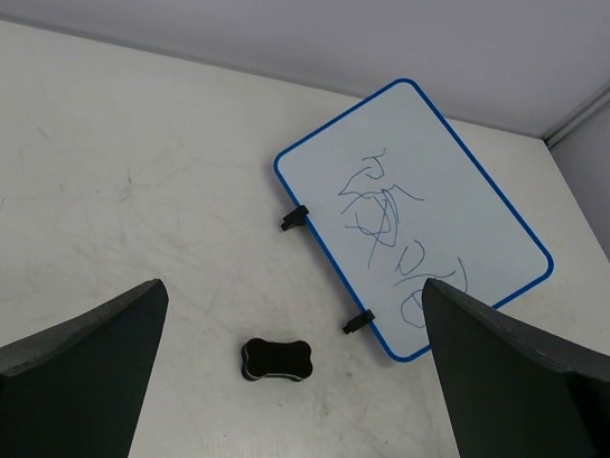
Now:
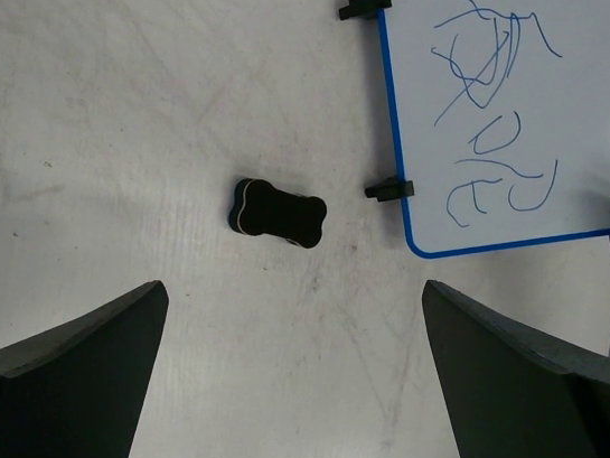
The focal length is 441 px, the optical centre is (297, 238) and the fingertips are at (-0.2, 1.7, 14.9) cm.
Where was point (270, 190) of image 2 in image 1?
[262, 343]
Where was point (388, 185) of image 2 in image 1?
[355, 318]
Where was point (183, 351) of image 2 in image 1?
out of view
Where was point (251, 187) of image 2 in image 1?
[248, 344]
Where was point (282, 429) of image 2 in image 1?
out of view
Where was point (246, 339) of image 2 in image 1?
out of view
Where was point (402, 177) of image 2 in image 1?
[363, 309]
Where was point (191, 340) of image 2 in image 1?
out of view
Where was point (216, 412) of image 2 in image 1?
out of view
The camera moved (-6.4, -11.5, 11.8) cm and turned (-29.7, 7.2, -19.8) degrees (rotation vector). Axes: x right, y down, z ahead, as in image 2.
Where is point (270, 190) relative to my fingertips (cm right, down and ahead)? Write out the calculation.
In image 1: (262, 343)
Lens distortion: small
With the camera's turn undone = (262, 343) rotated by (29.7, -7.2, 19.8) degrees = (210, 84)
Disparity in y = 84 - 190 = -106 px
Pixels from centre = 84 - 238 = -154 px
Depth = (focal length * move down - pixels from centre * move ahead) / disparity = (441 * (-11.5) - (-154) * 11.8) / (-106) = (-5071.5 - (-1817.2)) / (-106) = -3254.3 / (-106) = 30.7 cm
Right of the camera = (x - centre x) * depth / focal length = (270 - 297) * 30.7 / 441 = -1.9 cm
Down from the camera = (y - centre y) * depth / focal length = (190 - 238) * 30.7 / 441 = -3.3 cm
Offset = (right, down, depth) - fingertips = (-1.9, -3.3, 30.7) - (-0.2, 1.7, 14.9) = (-1.7, -5.0, 15.8) cm
Between the fingers? no
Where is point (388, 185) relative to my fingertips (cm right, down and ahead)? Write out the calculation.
In image 1: (355, 318)
Lens distortion: small
With the camera's turn undone = (355, 318) rotated by (29.7, -7.2, 19.8) degrees = (310, 93)
Disparity in y = 93 - 185 = -92 px
Pixels from centre = 93 - 238 = -145 px
Depth = (focal length * move down - pixels from centre * move ahead) / disparity = (441 * (-11.5) - (-145) * 11.8) / (-92) = (-5071.5 - (-1711)) / (-92) = -3360.5 / (-92) = 36.5 cm
Right of the camera = (x - centre x) * depth / focal length = (388 - 297) * 36.5 / 441 = 7.5 cm
Down from the camera = (y - centre y) * depth / focal length = (185 - 238) * 36.5 / 441 = -4.4 cm
Offset = (right, down, depth) - fingertips = (7.5, -4.4, 36.5) - (-0.2, 1.7, 14.9) = (7.7, -6.1, 21.6) cm
Between the fingers? no
